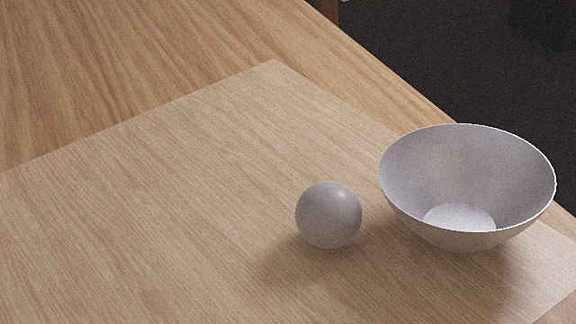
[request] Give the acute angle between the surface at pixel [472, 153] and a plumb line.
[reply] 31 deg
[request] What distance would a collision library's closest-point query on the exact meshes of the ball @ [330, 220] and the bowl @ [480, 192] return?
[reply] 22 millimetres
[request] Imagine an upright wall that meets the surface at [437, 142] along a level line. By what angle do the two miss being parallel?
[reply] 26 deg
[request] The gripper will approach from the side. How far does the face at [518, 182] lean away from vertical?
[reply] 34 deg
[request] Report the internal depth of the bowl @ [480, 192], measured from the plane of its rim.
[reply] 59 millimetres
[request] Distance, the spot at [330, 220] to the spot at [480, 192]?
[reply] 149 millimetres
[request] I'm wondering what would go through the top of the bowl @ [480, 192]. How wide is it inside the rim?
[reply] 137 millimetres
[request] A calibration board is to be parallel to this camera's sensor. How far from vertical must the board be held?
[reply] 37 deg
